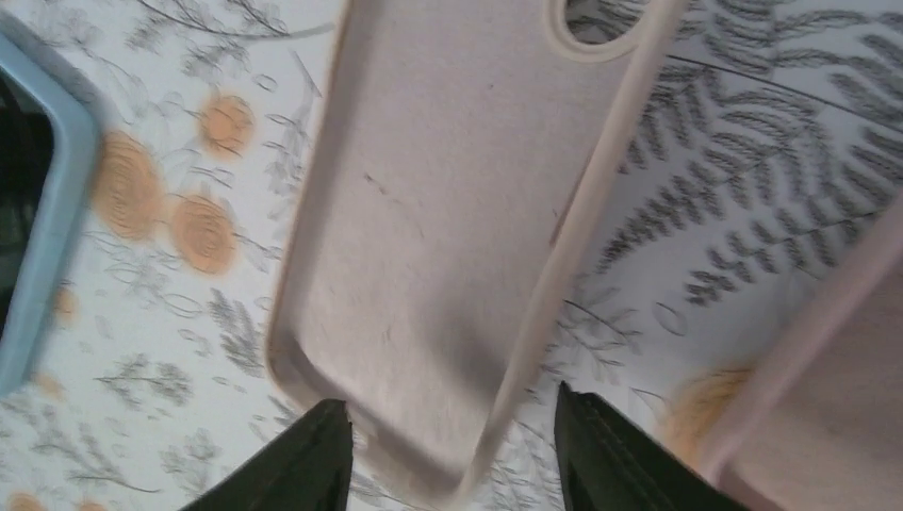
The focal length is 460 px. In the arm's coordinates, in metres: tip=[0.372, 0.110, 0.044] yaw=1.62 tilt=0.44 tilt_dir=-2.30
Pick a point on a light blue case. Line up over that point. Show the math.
Light blue case: at (77, 137)
Going straight down, the gripper lands at: (503, 363)
Error right in the picture: about -0.150 m
Error up in the picture: about 0.068 m
Picture right, in the arm's axes = (cos(yaw), sin(yaw)) = (cos(1.62), sin(1.62)) = (-0.049, 0.999)
Picture up, in the arm's axes = (-sin(yaw), cos(yaw)) = (-0.999, -0.049)
Move = error right * picture right + error up * picture up = -0.150 * (-0.049, 0.999) + 0.068 * (-0.999, -0.049) = (-0.061, -0.153) m
New position = tip + move = (0.372, 0.110) + (-0.061, -0.153) = (0.311, -0.043) m
Distance to move = sqrt((-0.061)^2 + (-0.153)^2) = 0.165 m
Lined up before the move (within 0.02 m)? 0.165 >= 0.02, so no
